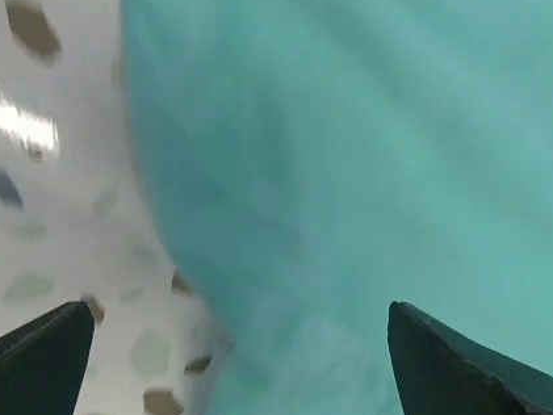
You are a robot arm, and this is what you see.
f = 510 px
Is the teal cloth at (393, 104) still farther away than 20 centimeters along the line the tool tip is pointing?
no
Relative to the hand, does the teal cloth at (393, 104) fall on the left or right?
I'd say right.
